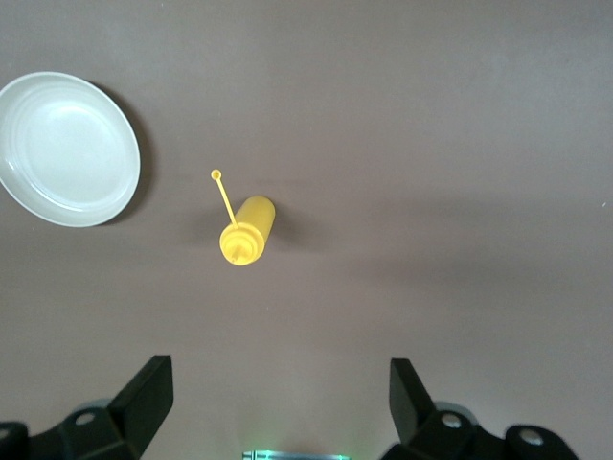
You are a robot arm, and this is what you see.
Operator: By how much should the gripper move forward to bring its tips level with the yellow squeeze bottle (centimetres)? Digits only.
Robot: 22.5
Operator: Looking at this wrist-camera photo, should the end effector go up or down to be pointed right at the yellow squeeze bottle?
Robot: up
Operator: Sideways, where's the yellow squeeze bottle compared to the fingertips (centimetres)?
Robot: 5.4 left
